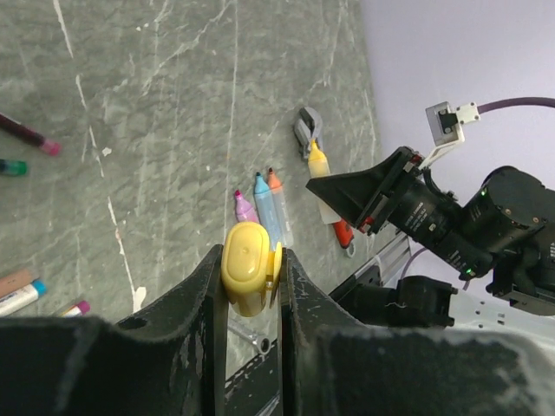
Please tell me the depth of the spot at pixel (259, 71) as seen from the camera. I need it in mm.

474 mm

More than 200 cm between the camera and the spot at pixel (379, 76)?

No

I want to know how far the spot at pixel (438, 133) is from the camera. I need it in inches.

14.8 in

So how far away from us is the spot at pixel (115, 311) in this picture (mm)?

305 mm

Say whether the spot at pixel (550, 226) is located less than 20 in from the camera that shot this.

Yes

